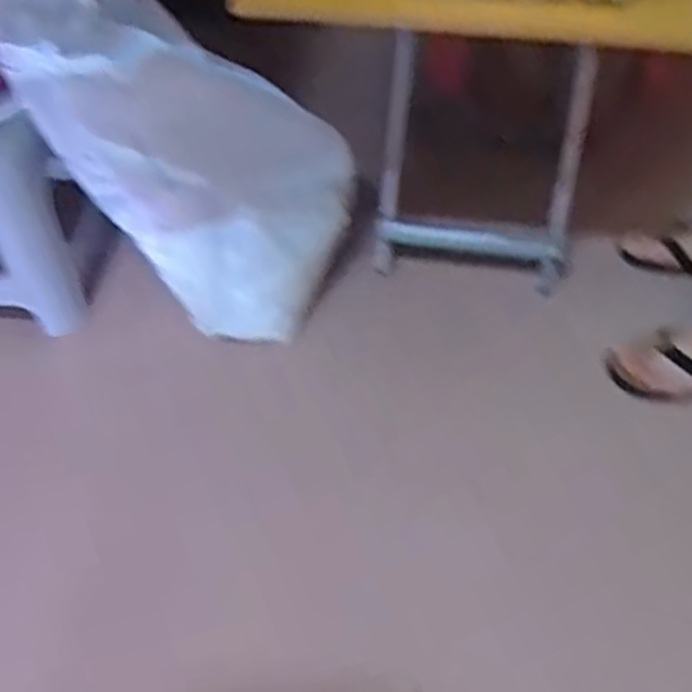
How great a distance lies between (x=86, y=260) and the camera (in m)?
1.238

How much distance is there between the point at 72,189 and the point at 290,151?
30.8cm

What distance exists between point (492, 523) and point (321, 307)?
0.438m

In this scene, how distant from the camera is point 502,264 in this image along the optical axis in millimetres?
1373

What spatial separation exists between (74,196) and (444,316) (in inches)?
23.09

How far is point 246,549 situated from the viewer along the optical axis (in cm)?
142.3

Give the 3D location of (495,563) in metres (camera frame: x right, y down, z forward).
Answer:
(0.209, 0.304, 1.147)

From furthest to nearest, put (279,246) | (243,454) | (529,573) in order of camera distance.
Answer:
1. (243,454)
2. (279,246)
3. (529,573)

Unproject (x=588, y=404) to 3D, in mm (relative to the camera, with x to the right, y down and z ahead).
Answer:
(356, 86, 1227)

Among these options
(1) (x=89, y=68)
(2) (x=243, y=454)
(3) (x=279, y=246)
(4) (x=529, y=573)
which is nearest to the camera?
(1) (x=89, y=68)

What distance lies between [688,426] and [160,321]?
81.2 cm

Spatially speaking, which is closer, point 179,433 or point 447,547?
point 447,547

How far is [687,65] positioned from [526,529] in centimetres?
96.4

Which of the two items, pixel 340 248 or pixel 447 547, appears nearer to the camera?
pixel 447 547

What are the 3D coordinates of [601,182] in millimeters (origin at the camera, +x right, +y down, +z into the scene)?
(515, -329, 1719)

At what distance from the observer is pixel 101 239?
1228mm

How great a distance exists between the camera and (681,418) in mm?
1204

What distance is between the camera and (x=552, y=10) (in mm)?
936

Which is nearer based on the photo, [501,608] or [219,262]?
[501,608]

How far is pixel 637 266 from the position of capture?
1.336 meters

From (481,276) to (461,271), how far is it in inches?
1.40

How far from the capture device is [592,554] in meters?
1.127

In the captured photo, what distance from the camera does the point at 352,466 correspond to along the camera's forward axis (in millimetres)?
1420
